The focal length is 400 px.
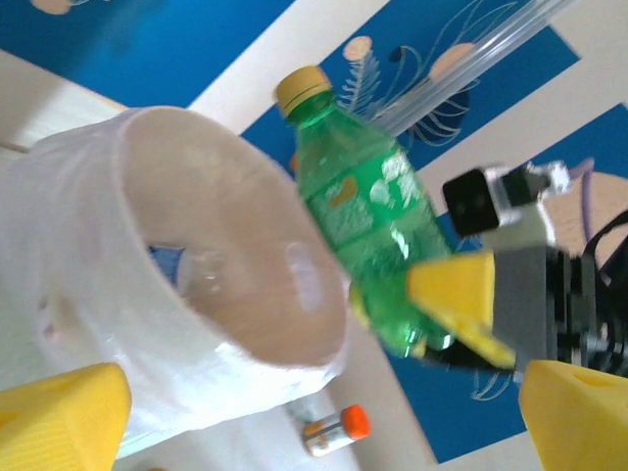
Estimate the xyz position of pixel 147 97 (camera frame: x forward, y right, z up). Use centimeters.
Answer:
(60.1, -25.1, 20.8)

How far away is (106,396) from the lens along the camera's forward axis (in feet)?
0.282

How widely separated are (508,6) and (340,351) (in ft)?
2.443

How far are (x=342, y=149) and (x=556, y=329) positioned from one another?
5.20 inches

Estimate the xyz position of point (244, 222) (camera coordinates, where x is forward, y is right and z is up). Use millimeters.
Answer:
(477, -82, 16)

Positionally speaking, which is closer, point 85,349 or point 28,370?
point 85,349

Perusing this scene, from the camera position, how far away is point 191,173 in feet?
1.424

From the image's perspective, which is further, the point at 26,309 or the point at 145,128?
the point at 145,128

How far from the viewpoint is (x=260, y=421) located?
640 millimetres

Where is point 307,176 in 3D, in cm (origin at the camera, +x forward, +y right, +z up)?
(21.1, -0.3, 3.1)

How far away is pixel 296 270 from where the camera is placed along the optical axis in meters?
0.456

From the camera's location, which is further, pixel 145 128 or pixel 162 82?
pixel 162 82

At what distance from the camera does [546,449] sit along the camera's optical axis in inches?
3.31

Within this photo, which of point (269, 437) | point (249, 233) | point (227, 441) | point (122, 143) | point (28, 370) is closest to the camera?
point (122, 143)

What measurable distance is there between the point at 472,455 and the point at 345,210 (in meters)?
0.729

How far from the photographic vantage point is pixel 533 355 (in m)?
0.172

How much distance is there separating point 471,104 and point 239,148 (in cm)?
58.9

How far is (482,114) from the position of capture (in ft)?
2.657

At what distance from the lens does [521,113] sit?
0.773m

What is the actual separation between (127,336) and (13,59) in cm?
44.4

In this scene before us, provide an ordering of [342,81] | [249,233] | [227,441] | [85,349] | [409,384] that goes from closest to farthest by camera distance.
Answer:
1. [85,349]
2. [249,233]
3. [227,441]
4. [342,81]
5. [409,384]

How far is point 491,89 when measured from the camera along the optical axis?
80.5cm

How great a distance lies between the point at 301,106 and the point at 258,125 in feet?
1.874
